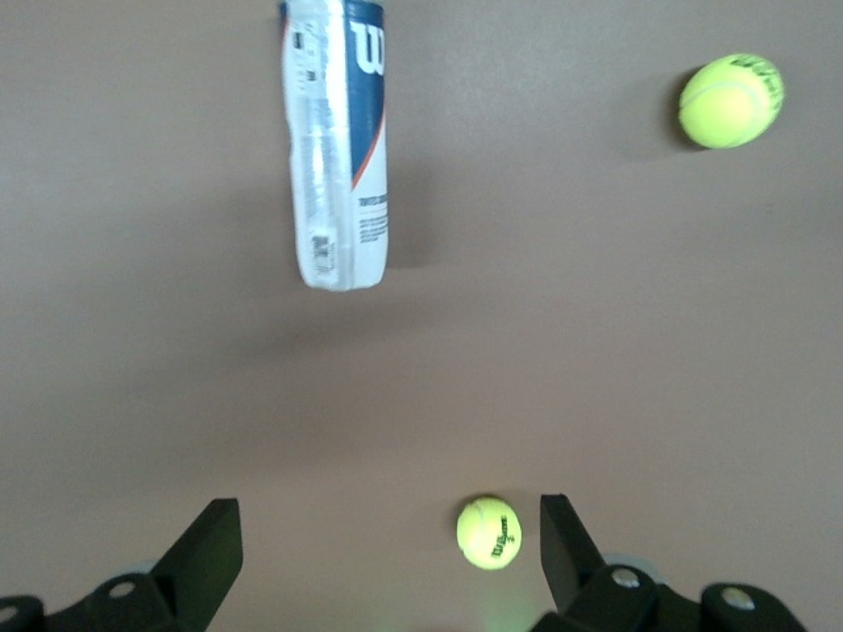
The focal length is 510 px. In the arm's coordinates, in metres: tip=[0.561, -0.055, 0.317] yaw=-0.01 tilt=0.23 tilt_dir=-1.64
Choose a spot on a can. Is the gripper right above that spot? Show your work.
Can: pixel (336, 145)
Going straight down, the gripper lands at: (413, 262)
Error right in the picture ≈ -0.047 m
Error up in the picture ≈ 0.105 m
Picture right, in the arm's axes = (cos(yaw), sin(yaw)) = (cos(-0.01), sin(-0.01)) = (1.000, -0.010)
Picture up, in the arm's axes = (-sin(yaw), cos(yaw)) = (0.010, 1.000)
Move = error right × picture right + error up × picture up = -0.047 × (1.000, -0.010) + 0.105 × (0.010, 1.000) = (-0.046, 0.105) m
New position = tip + move = (0.561, -0.055) + (-0.046, 0.105) = (0.515, 0.050) m
Distance to move = √((-0.046)² + 0.105²) = 0.115 m
Lined up (within 0.02 m)? 0.115 ≥ 0.02, so no
